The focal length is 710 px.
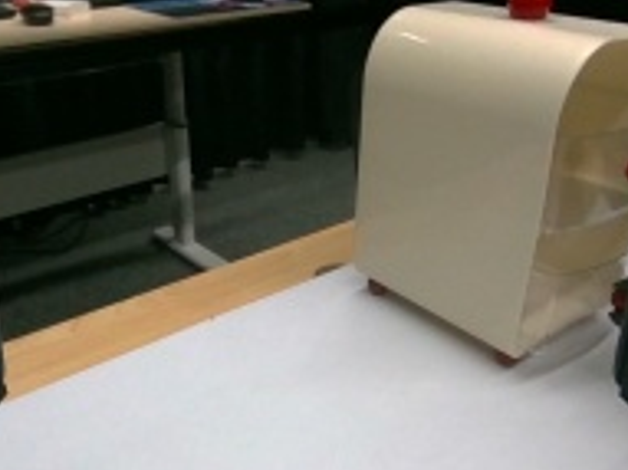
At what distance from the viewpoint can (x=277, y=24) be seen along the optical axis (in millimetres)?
1419

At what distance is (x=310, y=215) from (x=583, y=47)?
1.955 m

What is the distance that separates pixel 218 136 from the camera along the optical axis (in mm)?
2567

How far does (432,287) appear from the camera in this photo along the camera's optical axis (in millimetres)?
509

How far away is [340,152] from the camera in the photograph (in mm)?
2991

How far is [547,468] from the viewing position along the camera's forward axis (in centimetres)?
39.5

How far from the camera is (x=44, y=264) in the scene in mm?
2025

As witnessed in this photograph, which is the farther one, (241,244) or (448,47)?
(241,244)

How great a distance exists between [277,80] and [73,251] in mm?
1071

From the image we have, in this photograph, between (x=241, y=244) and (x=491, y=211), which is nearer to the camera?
(x=491, y=211)

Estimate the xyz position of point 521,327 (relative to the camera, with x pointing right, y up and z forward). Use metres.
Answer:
(0.130, -0.059, 0.459)

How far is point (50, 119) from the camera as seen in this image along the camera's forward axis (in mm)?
2078

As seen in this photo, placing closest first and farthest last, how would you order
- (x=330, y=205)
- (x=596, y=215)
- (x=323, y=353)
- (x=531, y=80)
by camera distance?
(x=531, y=80)
(x=596, y=215)
(x=323, y=353)
(x=330, y=205)

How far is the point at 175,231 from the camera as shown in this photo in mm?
2069

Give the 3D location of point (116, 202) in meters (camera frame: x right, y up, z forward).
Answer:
(-0.670, 0.110, 2.385)

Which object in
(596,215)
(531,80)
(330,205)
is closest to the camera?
(531,80)

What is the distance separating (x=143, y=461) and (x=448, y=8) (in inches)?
14.03

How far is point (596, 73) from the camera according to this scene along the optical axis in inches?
19.59

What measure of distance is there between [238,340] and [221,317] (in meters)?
0.034

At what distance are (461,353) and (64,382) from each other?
270mm

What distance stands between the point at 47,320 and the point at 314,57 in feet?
5.181

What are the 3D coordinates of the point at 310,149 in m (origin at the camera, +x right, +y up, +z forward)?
(-0.019, 0.351, 3.008)
